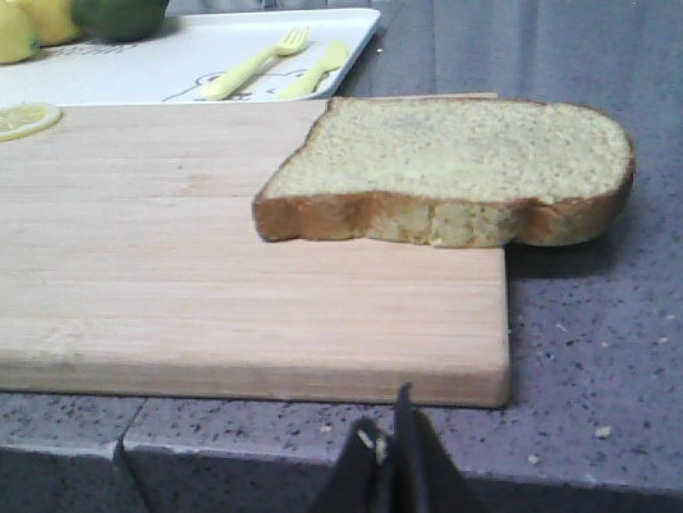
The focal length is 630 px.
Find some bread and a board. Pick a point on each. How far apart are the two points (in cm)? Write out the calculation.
Bread: pixel (453, 166), depth: about 25.3 cm
Board: pixel (229, 282), depth: about 22.9 cm
Gap across the image: about 9.6 cm
Depth gap = 25.3 - 22.9 = 2.4 cm
Distance = sqrt(gap across the image^2 + depth gap^2) = sqrt(9.6^2 + 2.4^2) = 9.9 cm
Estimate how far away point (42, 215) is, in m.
0.287
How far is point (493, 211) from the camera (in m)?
0.225
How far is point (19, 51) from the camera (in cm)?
56.8
